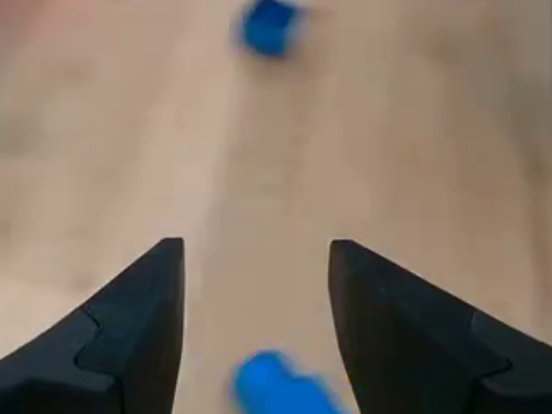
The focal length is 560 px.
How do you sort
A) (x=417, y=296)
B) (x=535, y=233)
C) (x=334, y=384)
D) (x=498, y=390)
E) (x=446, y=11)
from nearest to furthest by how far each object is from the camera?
(x=498, y=390)
(x=417, y=296)
(x=334, y=384)
(x=535, y=233)
(x=446, y=11)

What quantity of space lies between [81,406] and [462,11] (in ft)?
1.466

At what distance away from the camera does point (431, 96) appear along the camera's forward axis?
382mm

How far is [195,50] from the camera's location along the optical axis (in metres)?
0.358

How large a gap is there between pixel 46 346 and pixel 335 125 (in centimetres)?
30.3

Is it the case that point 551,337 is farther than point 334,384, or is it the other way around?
point 551,337

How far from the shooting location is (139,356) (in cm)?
6.6

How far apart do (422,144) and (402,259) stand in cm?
8.3

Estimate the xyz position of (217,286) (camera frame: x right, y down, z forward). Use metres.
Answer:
(-0.031, 0.040, 0.285)

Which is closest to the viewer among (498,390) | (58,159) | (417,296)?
(498,390)

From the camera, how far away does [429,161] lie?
35.4cm

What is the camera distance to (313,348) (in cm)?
28.2

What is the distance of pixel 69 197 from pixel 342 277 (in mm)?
226

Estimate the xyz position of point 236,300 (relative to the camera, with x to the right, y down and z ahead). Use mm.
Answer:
(-21, 47, 284)

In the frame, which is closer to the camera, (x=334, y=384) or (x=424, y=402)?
(x=424, y=402)

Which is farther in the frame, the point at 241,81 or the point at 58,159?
the point at 241,81

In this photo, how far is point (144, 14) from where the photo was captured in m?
0.364

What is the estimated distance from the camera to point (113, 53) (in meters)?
0.342

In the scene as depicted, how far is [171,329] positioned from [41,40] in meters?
0.310

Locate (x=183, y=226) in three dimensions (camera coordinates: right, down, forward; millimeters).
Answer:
(-50, 10, 296)

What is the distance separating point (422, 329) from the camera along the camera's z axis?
0.073m

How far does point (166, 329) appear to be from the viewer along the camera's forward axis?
8.3 centimetres

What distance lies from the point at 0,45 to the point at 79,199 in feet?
0.410
